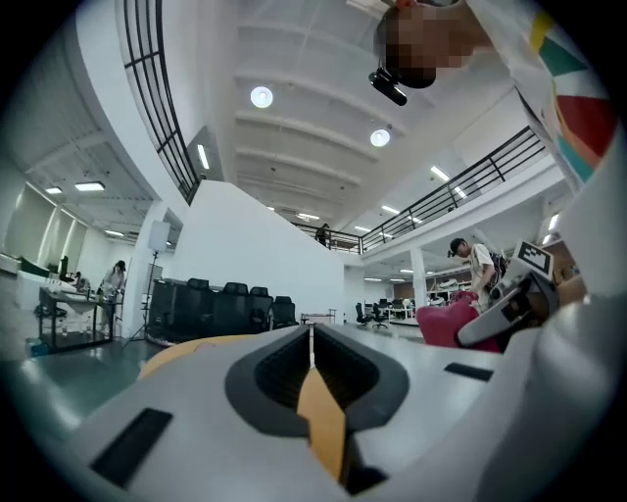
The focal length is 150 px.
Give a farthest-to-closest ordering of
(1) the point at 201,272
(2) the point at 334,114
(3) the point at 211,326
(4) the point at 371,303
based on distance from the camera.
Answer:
(4) the point at 371,303 > (2) the point at 334,114 > (1) the point at 201,272 > (3) the point at 211,326

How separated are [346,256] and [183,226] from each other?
17.335 feet

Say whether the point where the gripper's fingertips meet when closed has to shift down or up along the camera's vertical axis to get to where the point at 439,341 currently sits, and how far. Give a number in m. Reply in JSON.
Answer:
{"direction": "down", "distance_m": 0.045}

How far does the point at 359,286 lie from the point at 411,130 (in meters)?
6.196

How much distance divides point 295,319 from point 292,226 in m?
2.315

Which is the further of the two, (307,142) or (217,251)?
(307,142)

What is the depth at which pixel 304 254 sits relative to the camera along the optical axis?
12.513 ft

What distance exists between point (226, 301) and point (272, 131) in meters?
5.458

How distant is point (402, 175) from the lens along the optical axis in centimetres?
430.8

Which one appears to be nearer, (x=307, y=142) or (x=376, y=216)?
(x=307, y=142)

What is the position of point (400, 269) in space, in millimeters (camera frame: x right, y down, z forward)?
(3938, 804, 6132)

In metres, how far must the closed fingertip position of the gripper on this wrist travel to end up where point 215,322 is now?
2.278

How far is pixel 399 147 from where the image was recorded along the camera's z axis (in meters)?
4.159

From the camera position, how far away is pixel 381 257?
16.430ft

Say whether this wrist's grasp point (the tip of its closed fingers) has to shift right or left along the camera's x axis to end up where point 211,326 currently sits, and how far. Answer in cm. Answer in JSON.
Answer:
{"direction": "left", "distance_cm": 139.2}

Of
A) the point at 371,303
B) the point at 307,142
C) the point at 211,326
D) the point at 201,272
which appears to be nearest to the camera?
the point at 211,326

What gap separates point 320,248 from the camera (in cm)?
409.1

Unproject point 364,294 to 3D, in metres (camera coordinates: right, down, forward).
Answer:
(2.224, 1.862, 6.049)

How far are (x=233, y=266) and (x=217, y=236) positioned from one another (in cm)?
80.5

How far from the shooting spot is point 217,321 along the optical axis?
172.1 centimetres

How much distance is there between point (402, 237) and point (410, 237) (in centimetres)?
30.2

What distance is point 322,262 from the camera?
3983 mm

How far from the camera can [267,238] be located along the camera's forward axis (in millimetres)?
3539

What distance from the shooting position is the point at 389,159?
4.668m

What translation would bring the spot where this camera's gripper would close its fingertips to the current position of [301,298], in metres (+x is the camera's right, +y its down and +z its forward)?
(-0.291, 1.065, 3.299)

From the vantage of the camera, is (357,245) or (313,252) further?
(357,245)

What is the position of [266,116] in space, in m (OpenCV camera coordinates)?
(-1.484, -4.350, 3.661)
